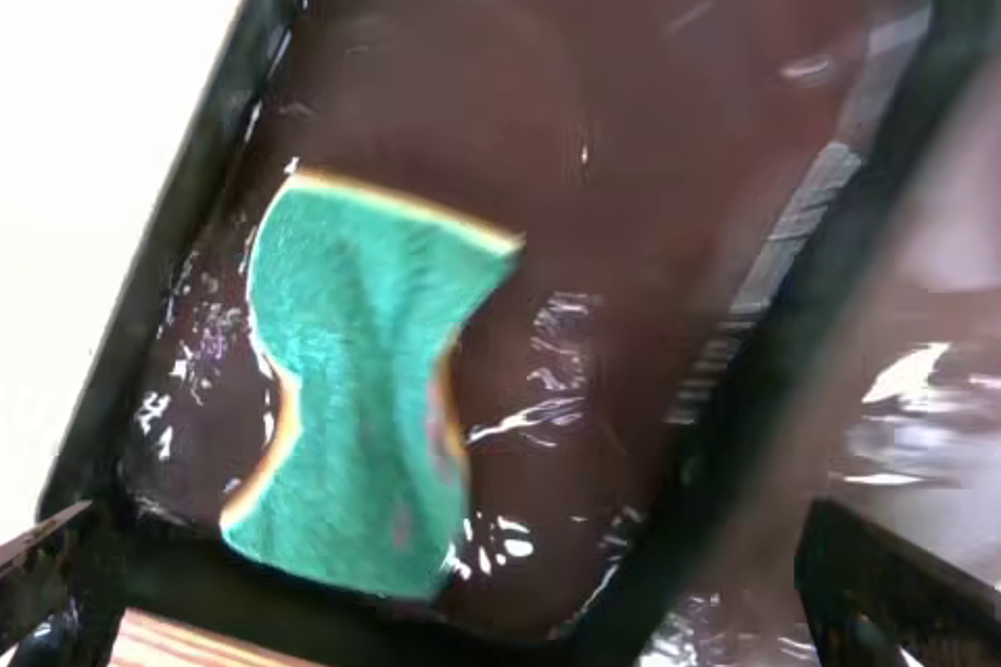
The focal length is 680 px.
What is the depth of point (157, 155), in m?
0.20
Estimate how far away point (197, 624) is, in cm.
20.3
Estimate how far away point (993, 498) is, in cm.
26.5
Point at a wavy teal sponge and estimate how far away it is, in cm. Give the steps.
Location: (379, 266)
Opposite edges: (320, 581), (396, 195)
Span in pixels = √((396 - 320)² + (581 - 195)²) = 393 px
Real span ≈ 11.6 cm
Depth = focal length · real span / span in pixels = 680 · 11.6 / 393 = 20.1 cm
